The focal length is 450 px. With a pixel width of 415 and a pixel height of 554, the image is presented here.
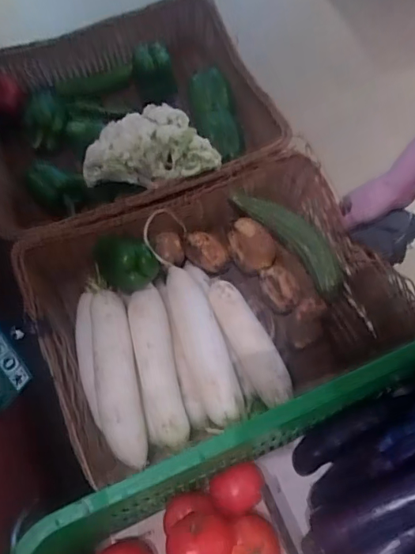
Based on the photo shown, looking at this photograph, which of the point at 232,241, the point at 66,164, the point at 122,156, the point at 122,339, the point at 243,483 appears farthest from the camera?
the point at 66,164

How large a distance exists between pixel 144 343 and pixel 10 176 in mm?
419

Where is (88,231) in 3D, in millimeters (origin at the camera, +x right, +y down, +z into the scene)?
(-177, -64, 701)

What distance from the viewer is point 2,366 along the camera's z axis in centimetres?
53.3

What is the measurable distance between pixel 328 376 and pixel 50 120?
633mm

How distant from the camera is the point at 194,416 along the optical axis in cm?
60.8

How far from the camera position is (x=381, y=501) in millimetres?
465

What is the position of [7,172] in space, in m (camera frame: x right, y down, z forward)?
(-0.340, -0.171, 0.818)

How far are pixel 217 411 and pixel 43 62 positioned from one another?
732 mm

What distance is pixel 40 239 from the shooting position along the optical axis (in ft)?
2.250

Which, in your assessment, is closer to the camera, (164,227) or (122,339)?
(122,339)

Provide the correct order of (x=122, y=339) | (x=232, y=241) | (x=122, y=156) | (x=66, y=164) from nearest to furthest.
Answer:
(x=122, y=339) < (x=122, y=156) < (x=232, y=241) < (x=66, y=164)

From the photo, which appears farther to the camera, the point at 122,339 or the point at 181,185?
the point at 181,185

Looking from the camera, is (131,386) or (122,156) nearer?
(131,386)

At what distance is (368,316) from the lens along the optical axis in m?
0.676

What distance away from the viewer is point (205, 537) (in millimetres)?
455

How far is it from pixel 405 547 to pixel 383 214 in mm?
408

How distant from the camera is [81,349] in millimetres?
664

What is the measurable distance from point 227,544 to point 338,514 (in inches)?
5.13

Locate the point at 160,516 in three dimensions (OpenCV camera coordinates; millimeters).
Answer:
(-64, 321, 568)

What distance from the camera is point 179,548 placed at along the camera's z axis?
1.497 ft

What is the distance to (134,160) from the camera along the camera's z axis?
2.217ft

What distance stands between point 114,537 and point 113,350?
0.247 metres
